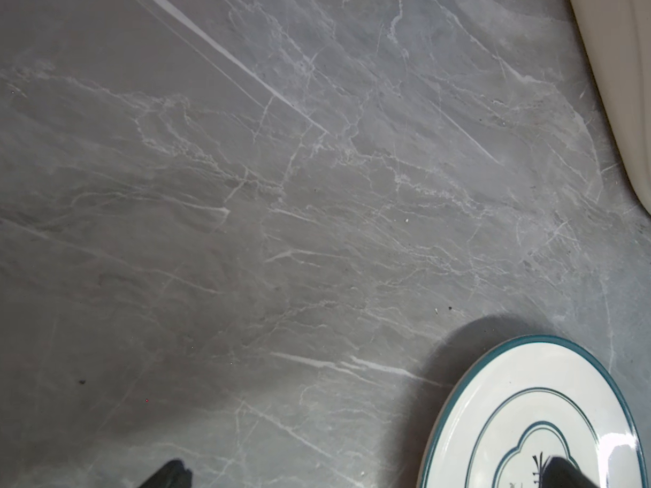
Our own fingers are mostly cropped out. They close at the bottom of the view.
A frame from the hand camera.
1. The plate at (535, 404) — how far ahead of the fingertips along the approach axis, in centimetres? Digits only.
10.8
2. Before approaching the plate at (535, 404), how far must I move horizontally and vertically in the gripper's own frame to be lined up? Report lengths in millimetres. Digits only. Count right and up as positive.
+110, -84
